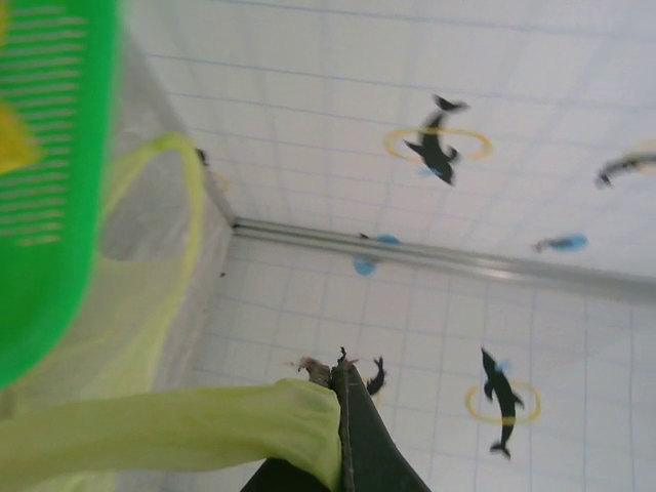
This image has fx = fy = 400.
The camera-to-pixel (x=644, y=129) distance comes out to 42.0 cm.
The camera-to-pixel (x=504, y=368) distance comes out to 75.8 cm.
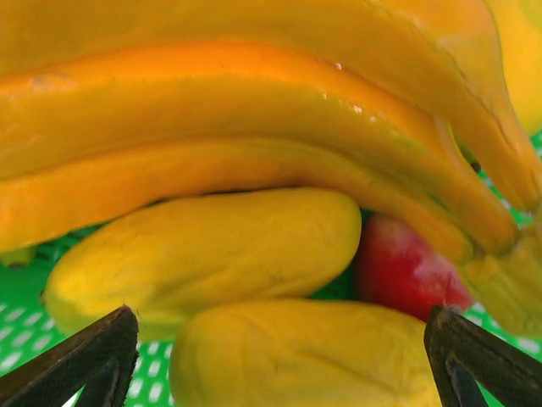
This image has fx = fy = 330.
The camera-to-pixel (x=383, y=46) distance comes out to 8.5 cm.
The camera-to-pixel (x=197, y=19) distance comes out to 8.5 cm.
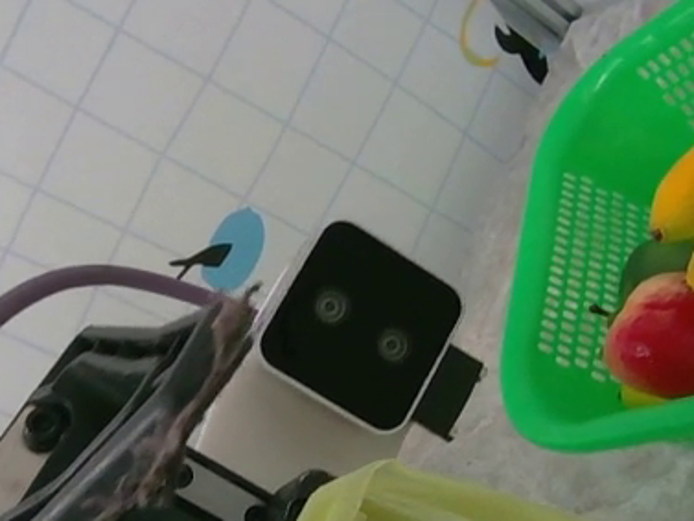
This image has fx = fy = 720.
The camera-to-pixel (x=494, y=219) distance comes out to 69.7 cm.
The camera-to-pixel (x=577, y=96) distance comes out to 48.4 cm.
